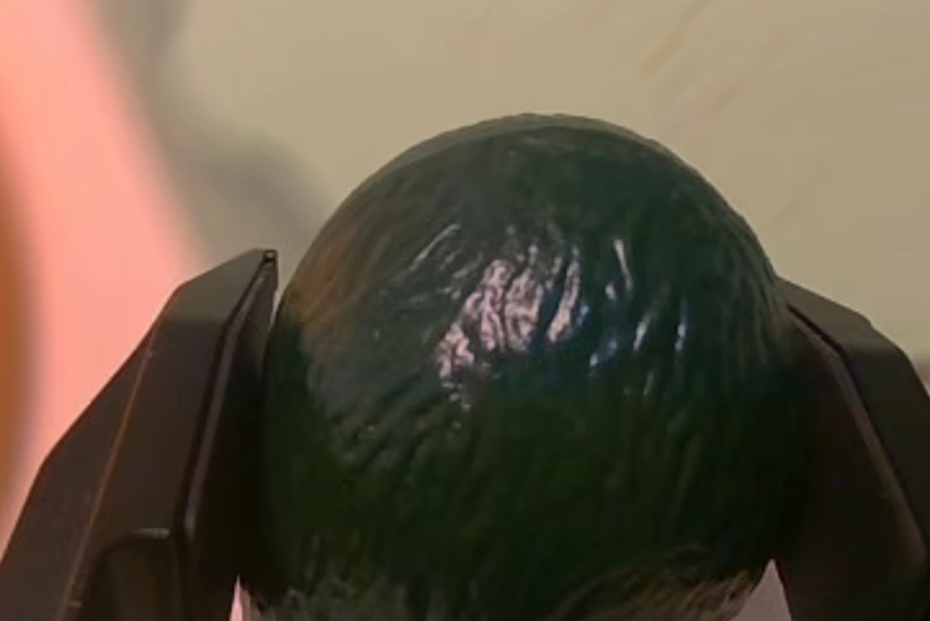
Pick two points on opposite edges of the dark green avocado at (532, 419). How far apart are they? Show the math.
True span ≈ 5.2 cm
Opposite edges: (267, 410), (802, 430)
Span in the image = √((802 − 267)² + (430 − 410)²) = 535 px
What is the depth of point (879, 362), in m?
0.10
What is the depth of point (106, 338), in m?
0.21
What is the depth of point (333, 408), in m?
0.09
